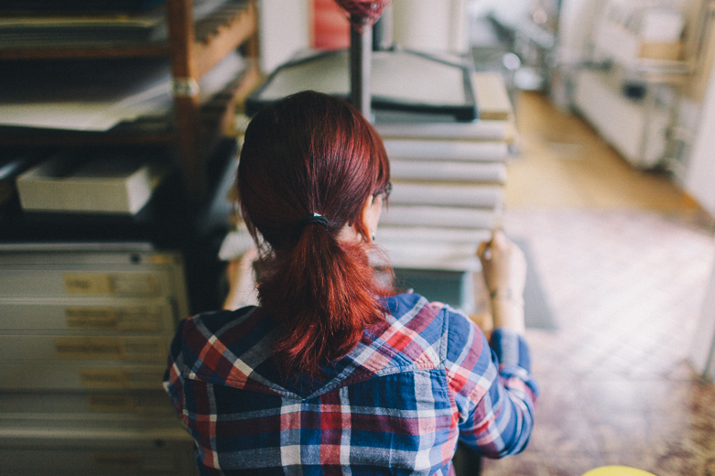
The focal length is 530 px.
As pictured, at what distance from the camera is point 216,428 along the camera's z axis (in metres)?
0.69

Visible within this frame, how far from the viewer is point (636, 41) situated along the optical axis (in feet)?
11.3

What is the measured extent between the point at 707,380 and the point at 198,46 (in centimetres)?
177

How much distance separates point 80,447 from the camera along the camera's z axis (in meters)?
1.24

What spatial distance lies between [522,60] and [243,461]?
4599mm

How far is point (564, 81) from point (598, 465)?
179 inches

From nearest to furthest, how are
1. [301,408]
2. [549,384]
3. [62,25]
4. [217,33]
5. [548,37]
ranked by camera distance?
[301,408] < [62,25] < [217,33] < [549,384] < [548,37]

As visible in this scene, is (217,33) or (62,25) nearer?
(62,25)

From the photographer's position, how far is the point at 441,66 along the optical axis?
105 cm

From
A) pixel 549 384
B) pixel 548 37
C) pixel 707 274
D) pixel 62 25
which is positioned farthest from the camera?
pixel 548 37

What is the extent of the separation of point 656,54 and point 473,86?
9.95ft

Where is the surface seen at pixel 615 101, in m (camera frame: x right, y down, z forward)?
(1.98, -1.05, 4.09)

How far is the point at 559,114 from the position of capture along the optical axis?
5058 millimetres

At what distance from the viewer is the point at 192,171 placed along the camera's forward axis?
1.10 metres

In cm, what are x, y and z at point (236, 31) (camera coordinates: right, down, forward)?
(-32, -54, 140)

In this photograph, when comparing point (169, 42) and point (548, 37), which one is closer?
point (169, 42)

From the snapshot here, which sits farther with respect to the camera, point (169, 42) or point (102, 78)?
point (102, 78)

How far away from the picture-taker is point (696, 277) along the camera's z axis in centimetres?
235

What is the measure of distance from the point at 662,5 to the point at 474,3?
2.75 metres

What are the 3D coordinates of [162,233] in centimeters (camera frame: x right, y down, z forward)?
(-38, -1, 105)

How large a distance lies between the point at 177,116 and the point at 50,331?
0.53 meters

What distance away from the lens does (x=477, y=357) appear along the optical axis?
71 cm

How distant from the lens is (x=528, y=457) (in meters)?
1.49
